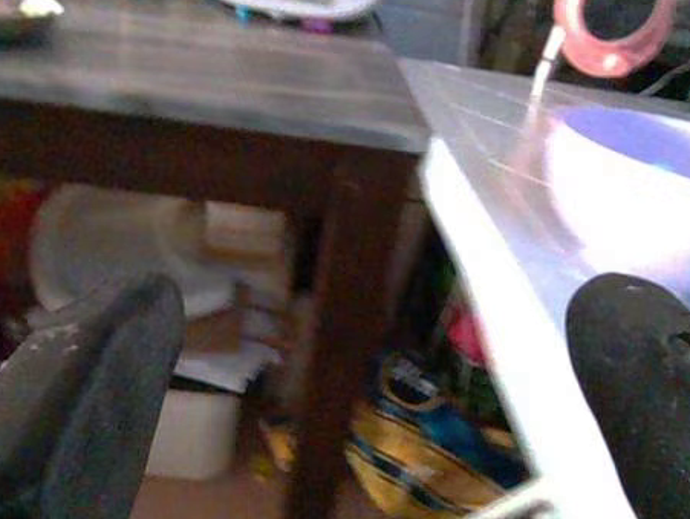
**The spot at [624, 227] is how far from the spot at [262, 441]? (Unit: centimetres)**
89.3cm.

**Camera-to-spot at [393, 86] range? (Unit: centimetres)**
59.3cm.

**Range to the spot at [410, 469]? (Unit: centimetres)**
86.7cm.

